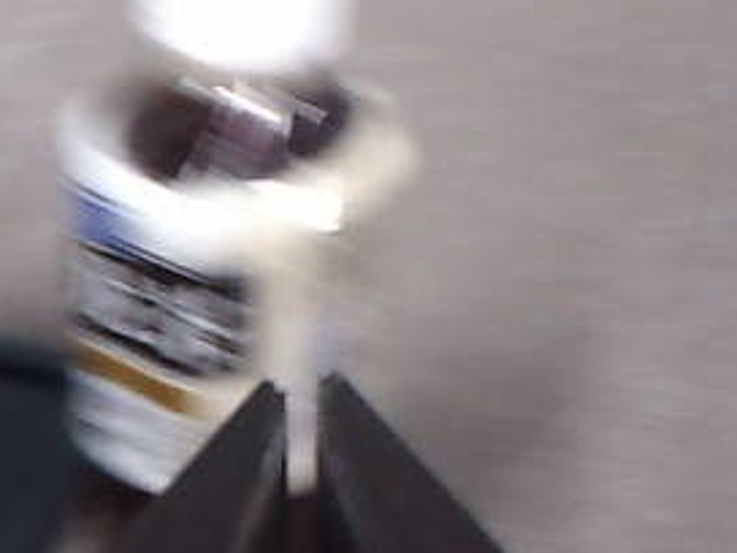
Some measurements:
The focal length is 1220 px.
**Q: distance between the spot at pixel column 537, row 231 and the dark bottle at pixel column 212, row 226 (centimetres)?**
28.6

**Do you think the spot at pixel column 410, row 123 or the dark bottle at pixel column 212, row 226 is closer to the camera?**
dark bottle at pixel column 212, row 226

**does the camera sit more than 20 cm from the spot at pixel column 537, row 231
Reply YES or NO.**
YES

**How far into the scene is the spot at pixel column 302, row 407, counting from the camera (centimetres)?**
23.9

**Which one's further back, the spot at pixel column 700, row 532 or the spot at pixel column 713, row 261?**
spot at pixel column 713, row 261

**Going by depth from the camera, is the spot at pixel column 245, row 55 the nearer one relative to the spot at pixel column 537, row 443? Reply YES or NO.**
YES

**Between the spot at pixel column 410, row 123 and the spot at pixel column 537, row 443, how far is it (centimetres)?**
18.0

